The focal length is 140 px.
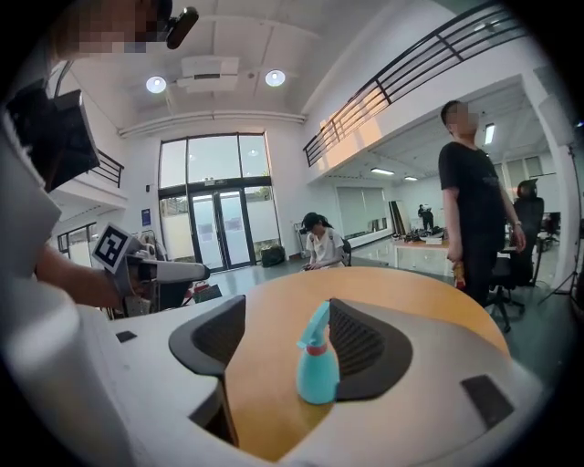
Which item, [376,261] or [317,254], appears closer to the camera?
[317,254]

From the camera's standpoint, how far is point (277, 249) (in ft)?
12.600

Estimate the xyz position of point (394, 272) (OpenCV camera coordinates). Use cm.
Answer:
(53.4, 20.5, 58.9)

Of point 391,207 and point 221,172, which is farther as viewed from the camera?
point 391,207

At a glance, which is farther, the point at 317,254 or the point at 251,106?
the point at 251,106

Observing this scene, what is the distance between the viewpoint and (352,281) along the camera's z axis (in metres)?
0.619

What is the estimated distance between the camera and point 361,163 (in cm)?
348.5

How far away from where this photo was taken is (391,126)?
5.157ft

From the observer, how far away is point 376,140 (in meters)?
1.921

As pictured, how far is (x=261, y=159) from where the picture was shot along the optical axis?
4.058m

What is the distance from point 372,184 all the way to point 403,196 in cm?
190.0

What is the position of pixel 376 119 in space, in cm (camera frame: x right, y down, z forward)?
(150.5, -194.2, 176.5)

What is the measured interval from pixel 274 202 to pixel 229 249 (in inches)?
76.49

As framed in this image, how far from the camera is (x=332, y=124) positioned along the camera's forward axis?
2945mm

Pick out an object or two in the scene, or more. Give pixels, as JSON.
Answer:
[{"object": "bottle", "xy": [318, 365]}]

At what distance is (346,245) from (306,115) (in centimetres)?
469.1

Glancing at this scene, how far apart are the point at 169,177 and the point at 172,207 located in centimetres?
93.9

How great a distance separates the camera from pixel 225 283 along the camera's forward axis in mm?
2904
